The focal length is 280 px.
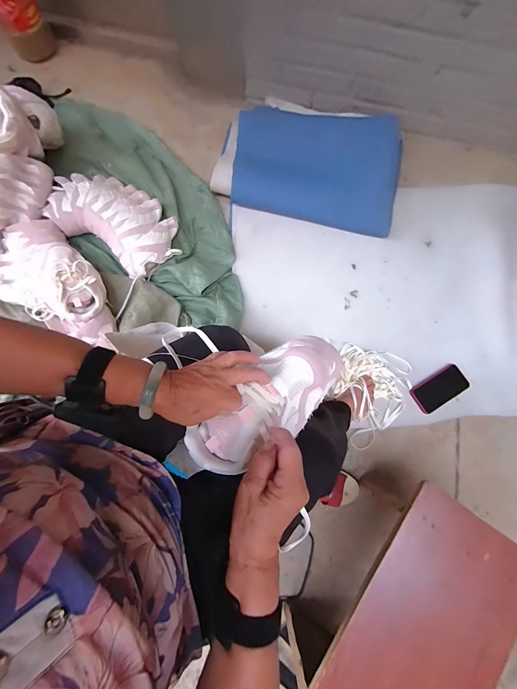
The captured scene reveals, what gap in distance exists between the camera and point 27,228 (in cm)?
75.9

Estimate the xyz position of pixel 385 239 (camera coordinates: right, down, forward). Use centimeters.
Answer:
(41.8, -34.4, 92.6)

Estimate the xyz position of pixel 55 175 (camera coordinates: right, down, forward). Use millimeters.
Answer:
(-634, -529, 880)

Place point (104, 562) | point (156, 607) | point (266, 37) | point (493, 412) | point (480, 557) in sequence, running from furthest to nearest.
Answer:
point (266, 37) → point (493, 412) → point (480, 557) → point (156, 607) → point (104, 562)

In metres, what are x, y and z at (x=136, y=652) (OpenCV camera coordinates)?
(-0.086, 0.219, 0.200)

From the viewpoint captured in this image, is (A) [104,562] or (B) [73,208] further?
(B) [73,208]

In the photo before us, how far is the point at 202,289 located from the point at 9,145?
2.018 ft

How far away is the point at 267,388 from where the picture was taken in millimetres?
371

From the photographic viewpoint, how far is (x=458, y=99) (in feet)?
2.922

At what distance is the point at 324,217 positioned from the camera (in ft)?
3.080

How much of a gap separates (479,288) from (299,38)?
0.960 metres

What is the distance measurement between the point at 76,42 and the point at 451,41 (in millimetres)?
1320

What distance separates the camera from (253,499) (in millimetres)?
265

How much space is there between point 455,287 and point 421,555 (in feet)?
2.558

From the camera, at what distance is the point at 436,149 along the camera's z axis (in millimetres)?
1019

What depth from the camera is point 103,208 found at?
2.600ft

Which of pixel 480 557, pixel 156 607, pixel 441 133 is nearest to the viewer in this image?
pixel 156 607

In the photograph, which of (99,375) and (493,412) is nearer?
(99,375)

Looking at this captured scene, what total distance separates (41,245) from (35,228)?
0.058 m

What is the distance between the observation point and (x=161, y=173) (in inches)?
37.87

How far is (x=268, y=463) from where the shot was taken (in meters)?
0.289

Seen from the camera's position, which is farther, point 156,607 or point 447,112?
point 447,112

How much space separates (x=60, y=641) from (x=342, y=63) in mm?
1340
